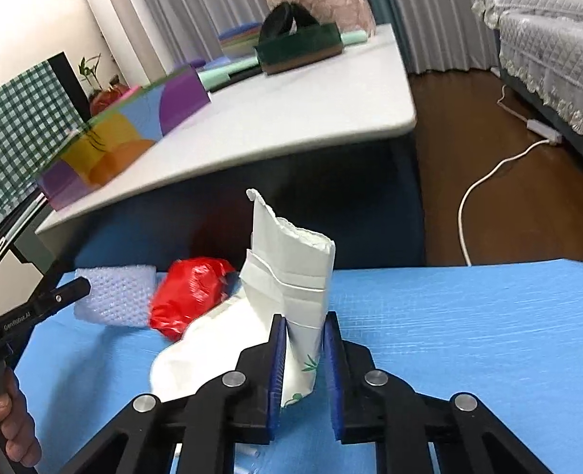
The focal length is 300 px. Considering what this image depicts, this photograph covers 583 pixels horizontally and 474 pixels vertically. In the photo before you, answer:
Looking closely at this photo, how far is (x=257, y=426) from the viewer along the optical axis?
6.2 centimetres

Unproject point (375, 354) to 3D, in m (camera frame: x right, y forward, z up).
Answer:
(0.047, 0.150, -0.066)

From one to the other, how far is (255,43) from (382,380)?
0.72 meters

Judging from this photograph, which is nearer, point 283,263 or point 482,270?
point 283,263

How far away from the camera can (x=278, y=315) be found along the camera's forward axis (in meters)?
0.12

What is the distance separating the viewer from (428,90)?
1296mm

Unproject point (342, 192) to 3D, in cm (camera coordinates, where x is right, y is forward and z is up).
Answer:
(2.8, 16.3, 2.5)

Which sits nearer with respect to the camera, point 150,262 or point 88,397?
point 88,397

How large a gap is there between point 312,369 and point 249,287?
6.0cm

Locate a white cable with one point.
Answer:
[465,198]

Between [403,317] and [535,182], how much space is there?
0.75 metres

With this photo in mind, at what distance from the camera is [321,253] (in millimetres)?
104

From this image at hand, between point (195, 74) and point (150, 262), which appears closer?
point (150, 262)

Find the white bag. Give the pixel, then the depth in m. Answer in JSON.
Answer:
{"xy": [291, 283], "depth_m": 0.113}

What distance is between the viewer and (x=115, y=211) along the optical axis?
243 mm

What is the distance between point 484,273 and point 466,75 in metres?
1.84

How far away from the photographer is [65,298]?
7.69 inches

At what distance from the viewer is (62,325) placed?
30.4 cm

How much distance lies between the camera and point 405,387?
0.228 ft
